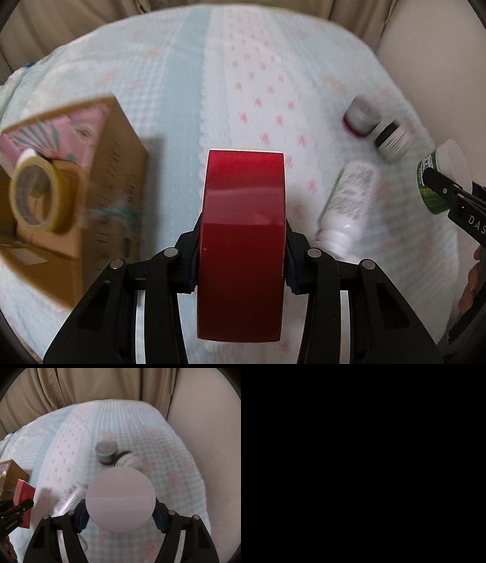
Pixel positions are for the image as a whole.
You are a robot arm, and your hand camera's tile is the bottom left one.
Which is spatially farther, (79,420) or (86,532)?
(79,420)

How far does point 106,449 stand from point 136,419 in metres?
0.24

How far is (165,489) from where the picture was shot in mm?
193

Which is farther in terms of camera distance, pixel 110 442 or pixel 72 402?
pixel 72 402

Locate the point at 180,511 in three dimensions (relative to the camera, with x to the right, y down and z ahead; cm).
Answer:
(13.5, 9.6, 16.4)

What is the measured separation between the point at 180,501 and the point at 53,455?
0.39m

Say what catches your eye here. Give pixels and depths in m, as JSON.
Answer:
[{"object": "white-capped bottle", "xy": [120, 500], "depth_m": 0.081}]

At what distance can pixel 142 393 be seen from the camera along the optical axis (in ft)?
1.71

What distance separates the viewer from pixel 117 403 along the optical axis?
45.5cm

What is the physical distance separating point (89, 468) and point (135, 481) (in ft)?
0.53

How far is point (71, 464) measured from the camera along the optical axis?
0.23 metres

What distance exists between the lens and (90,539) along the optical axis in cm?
13.5

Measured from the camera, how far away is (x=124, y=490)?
0.09 meters

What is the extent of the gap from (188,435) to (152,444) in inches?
13.36

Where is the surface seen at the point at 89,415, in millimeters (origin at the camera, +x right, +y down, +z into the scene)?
(-150, -258, 369)

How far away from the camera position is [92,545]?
0.420 ft

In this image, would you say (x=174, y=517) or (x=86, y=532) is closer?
(x=174, y=517)

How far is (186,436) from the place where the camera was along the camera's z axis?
0.42 meters
